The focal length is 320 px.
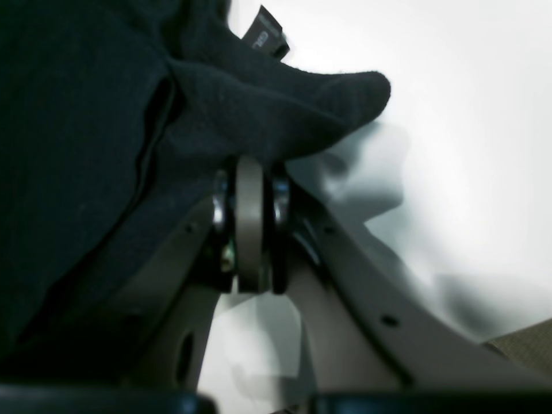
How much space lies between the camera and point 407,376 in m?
0.048

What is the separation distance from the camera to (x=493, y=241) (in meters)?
0.156

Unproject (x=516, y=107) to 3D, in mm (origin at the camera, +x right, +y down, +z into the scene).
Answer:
(113, -47, 154)

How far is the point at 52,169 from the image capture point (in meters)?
0.188

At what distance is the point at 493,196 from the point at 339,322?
5.18 inches

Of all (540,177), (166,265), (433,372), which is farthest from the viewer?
(540,177)

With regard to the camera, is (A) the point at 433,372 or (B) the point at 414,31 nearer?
(A) the point at 433,372

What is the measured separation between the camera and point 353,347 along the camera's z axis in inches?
2.41

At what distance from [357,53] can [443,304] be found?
0.138 m

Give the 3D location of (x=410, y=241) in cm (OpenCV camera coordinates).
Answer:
(6.9, 1.8, 16.6)

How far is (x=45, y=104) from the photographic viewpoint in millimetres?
193

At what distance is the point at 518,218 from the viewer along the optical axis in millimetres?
154

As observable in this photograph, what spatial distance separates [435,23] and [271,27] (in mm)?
85

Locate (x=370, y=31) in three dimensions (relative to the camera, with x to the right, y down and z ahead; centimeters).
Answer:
(5.0, -9.4, 17.2)

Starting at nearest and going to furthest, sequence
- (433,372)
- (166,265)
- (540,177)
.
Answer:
1. (433,372)
2. (166,265)
3. (540,177)

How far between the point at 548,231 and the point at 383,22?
0.131 m

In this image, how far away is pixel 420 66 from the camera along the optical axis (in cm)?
16.5

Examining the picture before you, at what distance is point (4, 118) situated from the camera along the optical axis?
198mm

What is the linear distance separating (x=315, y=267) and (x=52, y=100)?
0.209 m

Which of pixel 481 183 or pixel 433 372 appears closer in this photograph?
pixel 433 372

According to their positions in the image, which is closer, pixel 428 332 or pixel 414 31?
pixel 428 332

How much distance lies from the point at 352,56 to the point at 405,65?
28 millimetres

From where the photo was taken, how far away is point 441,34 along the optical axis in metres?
0.163
